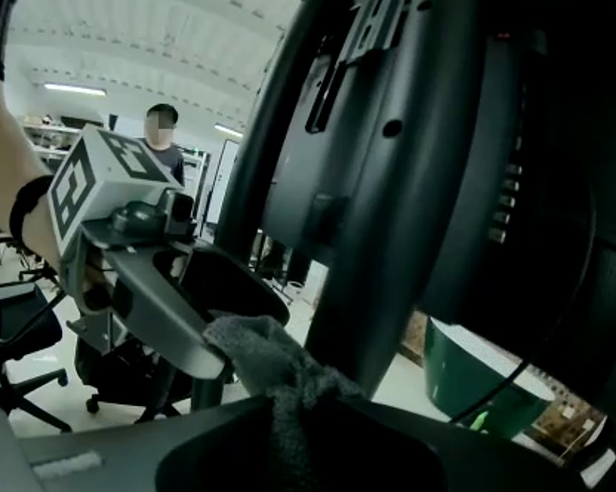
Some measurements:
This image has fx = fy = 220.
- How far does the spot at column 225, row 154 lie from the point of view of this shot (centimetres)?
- I'd estimate 224.8 centimetres.
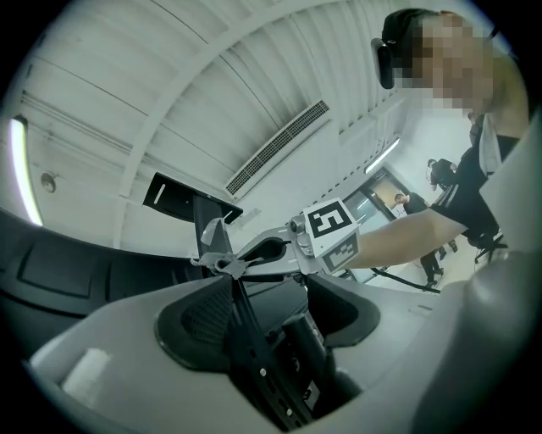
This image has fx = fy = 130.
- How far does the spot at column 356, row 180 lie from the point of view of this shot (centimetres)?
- I'd estimate 304.8 centimetres.
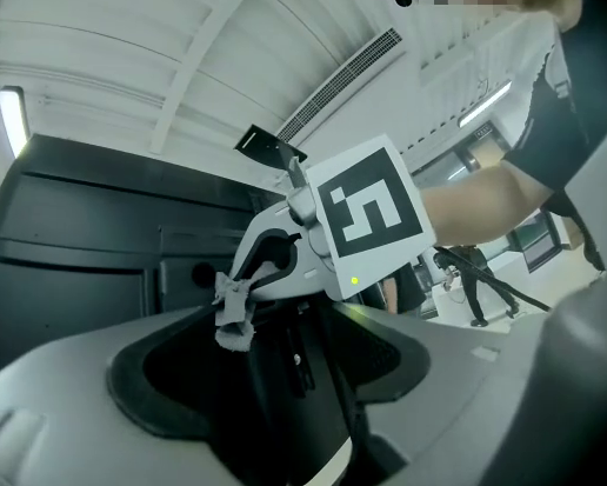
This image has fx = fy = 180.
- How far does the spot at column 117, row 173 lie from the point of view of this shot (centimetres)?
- I'd estimate 19.7 centimetres.
